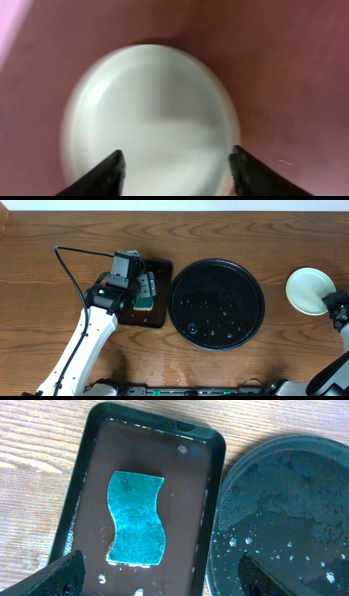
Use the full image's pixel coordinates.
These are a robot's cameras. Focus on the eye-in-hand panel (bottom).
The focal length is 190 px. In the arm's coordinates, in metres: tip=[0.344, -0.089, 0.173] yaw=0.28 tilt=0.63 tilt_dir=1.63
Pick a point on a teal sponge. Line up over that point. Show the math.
Teal sponge: at (137, 518)
Spot straight below the gripper: (142, 538)
Offset right in the image: about -0.007 m
Offset up in the image: about 0.025 m
Image right, in the arm's axes = (cos(yaw), sin(yaw)) = (cos(0.28), sin(0.28)) = (0.961, 0.276)
Image up, in the arm's axes = (-sin(yaw), cos(yaw)) = (-0.276, 0.961)
Move = offset right * image right + offset up * image up = -0.007 * (0.961, 0.276) + 0.025 * (-0.276, 0.961) = (-0.014, 0.022) m
Target = tip + move = (0.344, -0.089) + (-0.014, 0.022) = (0.330, -0.067) m
Distance to move = sqrt((-0.014)^2 + 0.022^2) = 0.026 m
Lined up before moving (within 0.02 m)? 0.026 >= 0.02, so no
